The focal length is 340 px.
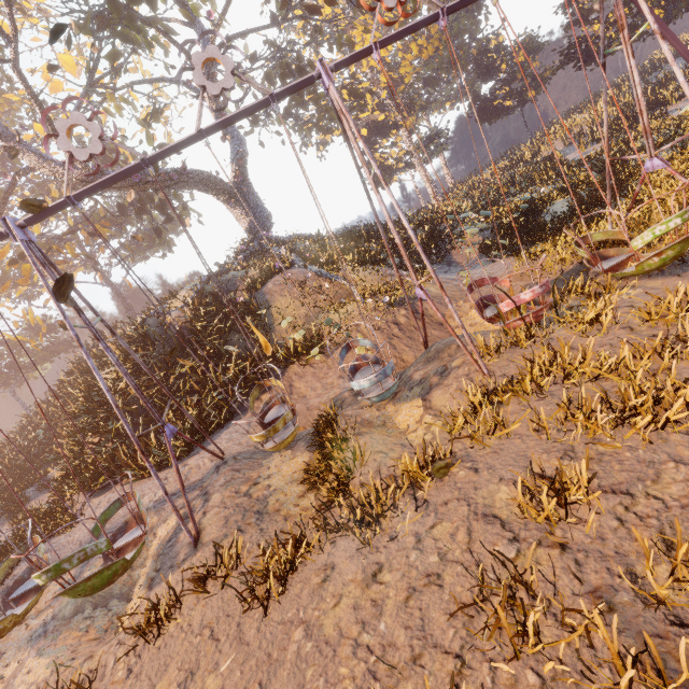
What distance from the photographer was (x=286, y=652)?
3547mm

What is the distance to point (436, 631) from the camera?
10.1 ft

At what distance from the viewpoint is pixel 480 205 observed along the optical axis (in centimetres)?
2289

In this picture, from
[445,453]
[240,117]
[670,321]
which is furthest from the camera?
[240,117]

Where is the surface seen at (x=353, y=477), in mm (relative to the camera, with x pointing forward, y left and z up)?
(5723, -152, -2209)

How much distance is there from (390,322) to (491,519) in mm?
7984

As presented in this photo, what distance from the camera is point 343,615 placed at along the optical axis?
362cm

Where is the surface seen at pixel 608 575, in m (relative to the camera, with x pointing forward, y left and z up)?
(2.84, -2.18, -1.91)

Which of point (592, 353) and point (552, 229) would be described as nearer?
point (592, 353)

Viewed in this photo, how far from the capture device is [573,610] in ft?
8.63

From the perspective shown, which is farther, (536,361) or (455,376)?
(455,376)

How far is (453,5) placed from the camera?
20.7ft

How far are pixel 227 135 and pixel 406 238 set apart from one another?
40.9 ft

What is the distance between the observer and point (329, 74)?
241 inches

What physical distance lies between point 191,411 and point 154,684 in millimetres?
8539

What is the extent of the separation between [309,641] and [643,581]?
3.07 metres

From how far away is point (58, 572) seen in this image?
5293mm

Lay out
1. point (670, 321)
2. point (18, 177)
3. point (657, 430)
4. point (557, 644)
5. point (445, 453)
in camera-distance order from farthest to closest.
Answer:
point (18, 177) > point (670, 321) > point (445, 453) > point (657, 430) > point (557, 644)

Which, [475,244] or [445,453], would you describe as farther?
[475,244]

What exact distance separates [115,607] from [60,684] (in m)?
1.70

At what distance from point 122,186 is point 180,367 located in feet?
31.9

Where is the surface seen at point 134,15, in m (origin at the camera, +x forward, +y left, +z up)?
(14.23, 8.69, 13.58)

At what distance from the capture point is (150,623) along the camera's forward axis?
456 cm
